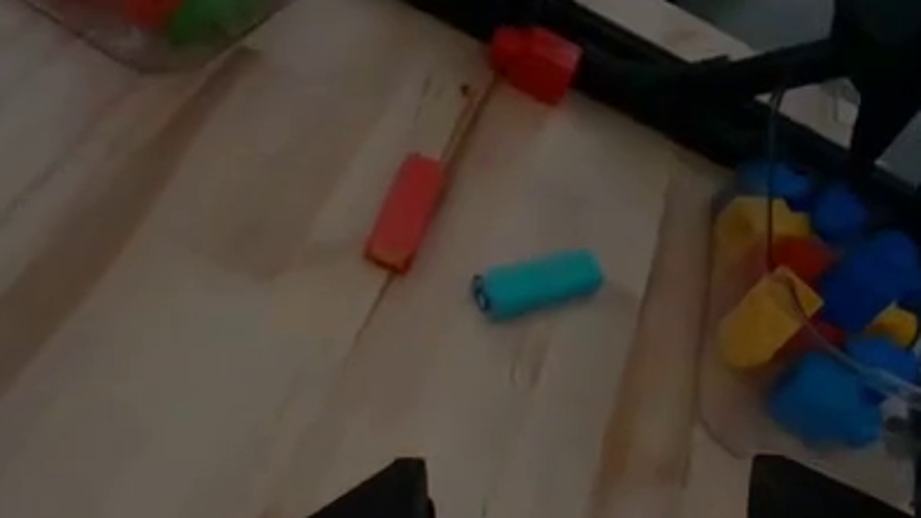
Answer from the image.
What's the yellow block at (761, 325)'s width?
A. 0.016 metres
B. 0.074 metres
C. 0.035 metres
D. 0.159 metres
C
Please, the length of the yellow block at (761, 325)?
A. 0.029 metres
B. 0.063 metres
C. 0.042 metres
B
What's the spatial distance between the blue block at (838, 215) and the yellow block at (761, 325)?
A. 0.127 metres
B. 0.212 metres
A
